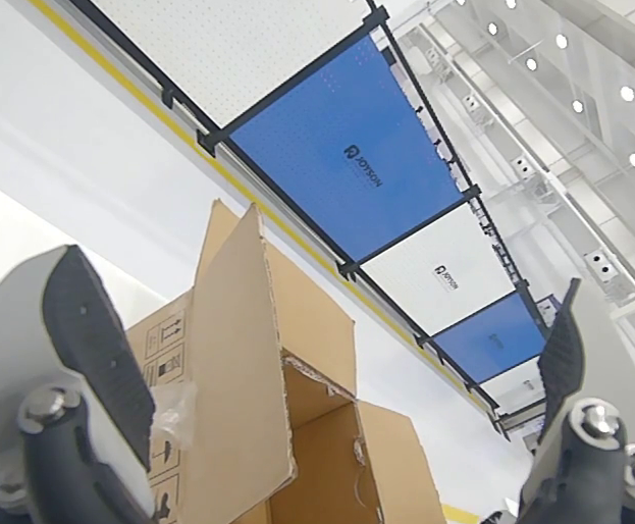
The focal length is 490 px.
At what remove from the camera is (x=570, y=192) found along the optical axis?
6865mm

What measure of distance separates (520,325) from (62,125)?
4199 millimetres

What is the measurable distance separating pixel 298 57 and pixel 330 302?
2.233 metres

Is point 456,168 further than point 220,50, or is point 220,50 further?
point 456,168

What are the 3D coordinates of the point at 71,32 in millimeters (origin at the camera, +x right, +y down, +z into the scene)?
(-1092, -1022, 2138)

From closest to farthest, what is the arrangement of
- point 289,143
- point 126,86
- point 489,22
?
point 126,86, point 289,143, point 489,22

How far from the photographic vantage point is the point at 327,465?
0.613m

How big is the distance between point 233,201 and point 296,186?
59.6 cm

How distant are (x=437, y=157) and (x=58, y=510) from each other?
3.392m

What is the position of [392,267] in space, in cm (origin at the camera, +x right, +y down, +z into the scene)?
(60.1, 4.4, 384.9)

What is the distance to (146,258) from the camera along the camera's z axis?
1.769 meters

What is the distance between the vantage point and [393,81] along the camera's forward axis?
111.31 inches

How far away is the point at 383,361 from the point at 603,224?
17.118 feet

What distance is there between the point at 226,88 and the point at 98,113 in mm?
812

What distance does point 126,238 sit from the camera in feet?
5.720

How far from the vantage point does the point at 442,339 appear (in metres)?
4.527

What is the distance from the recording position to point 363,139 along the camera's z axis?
9.979ft

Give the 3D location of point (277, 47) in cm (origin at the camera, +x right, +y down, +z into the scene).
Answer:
(-20.7, -112.5, 254.1)

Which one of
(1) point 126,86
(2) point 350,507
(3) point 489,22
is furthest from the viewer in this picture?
(3) point 489,22

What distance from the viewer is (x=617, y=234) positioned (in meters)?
6.841

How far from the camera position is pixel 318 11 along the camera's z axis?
246.6cm

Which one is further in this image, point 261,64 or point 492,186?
point 492,186

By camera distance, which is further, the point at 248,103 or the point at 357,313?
the point at 357,313
